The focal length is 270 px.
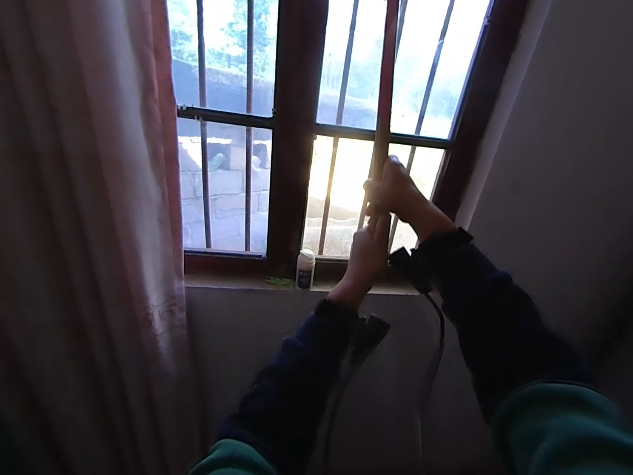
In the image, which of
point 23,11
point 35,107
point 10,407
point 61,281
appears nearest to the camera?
point 23,11

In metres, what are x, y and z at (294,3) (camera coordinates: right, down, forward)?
(-0.044, -0.464, 0.542)

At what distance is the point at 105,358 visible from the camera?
1.953 feet

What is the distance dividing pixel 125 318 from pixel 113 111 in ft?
1.310

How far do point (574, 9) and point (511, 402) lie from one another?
3.655 ft

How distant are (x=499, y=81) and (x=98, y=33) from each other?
0.794 meters

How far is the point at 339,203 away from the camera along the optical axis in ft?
2.592

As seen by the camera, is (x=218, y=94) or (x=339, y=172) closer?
(x=218, y=94)

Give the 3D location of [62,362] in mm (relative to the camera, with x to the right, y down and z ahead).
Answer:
(-533, 263, 573)

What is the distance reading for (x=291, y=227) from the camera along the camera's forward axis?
0.732m

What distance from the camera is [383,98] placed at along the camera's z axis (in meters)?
0.410

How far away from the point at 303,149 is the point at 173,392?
688 millimetres

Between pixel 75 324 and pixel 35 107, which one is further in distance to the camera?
pixel 75 324

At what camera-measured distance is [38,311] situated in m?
0.536

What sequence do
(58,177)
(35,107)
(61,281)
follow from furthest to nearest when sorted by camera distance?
1. (61,281)
2. (58,177)
3. (35,107)

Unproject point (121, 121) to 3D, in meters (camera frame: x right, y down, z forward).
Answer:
(-0.318, -0.189, 0.445)

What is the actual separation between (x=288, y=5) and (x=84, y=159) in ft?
1.551

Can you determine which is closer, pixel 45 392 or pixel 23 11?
pixel 23 11

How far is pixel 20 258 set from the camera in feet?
1.623

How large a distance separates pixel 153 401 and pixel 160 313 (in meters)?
0.232

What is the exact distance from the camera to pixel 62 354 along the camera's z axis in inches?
22.18

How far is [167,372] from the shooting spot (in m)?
0.666

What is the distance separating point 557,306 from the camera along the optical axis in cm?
84.5
